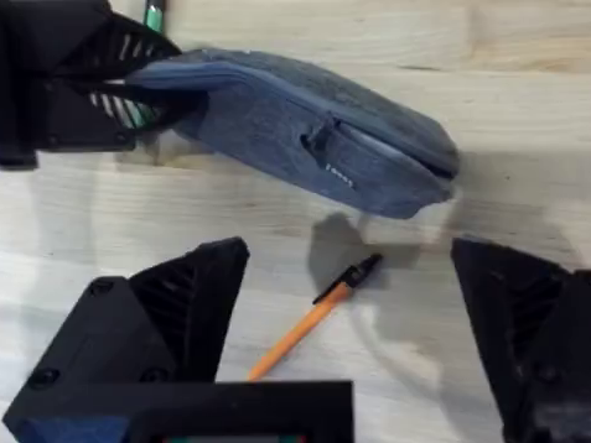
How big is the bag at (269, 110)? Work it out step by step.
Physical size ≈ 19.7 cm
Edges: (155, 62), (450, 186)
Size in pixels = √((450 - 155)² + (186 - 62)²) = 320 px
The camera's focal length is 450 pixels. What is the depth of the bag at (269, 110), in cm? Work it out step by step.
Distance = focal length × physical size / size in pixels = 450 × 19.7 / 320 = 27.7 cm
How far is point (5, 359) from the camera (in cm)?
41.8
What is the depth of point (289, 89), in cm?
25.4
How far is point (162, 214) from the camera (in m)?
0.381
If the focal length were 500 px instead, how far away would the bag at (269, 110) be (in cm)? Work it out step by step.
Distance = focal length × physical size / size in pixels = 500 × 19.7 / 320 = 30.8 cm
